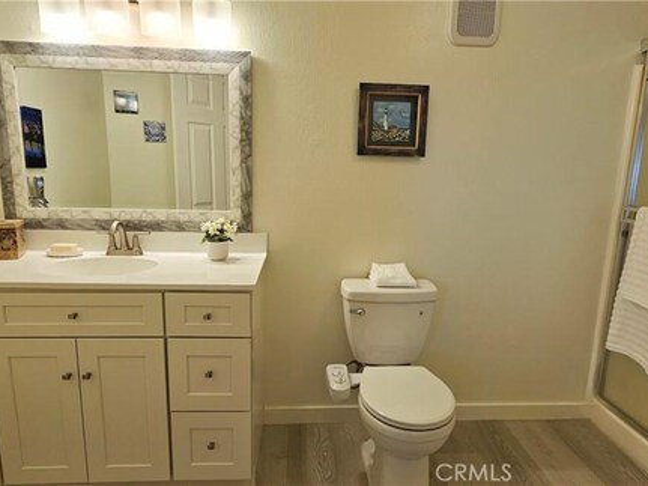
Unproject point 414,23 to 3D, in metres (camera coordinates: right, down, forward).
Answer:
(0.40, -0.95, 1.88)

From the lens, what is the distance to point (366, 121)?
1.93 m

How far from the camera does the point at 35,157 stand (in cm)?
195

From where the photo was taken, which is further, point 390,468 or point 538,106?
point 538,106

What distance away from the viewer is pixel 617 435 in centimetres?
208

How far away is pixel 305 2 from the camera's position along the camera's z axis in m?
1.85

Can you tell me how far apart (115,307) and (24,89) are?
3.62ft

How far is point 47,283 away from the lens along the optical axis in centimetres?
150

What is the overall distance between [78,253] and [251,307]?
3.05 ft

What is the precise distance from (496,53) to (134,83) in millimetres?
1603

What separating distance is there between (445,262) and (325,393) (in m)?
0.90

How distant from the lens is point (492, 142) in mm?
1990

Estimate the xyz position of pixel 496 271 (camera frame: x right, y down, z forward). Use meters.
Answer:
(0.86, 0.14, 2.12)

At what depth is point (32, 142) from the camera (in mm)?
1941

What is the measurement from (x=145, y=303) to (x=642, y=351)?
6.57ft

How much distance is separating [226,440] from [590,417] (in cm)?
190

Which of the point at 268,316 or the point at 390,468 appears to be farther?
the point at 268,316

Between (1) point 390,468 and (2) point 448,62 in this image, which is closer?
(1) point 390,468

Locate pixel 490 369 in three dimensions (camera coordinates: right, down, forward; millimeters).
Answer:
(872, 658, 2236)

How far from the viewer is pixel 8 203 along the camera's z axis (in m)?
1.97

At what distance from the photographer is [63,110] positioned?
1.92m
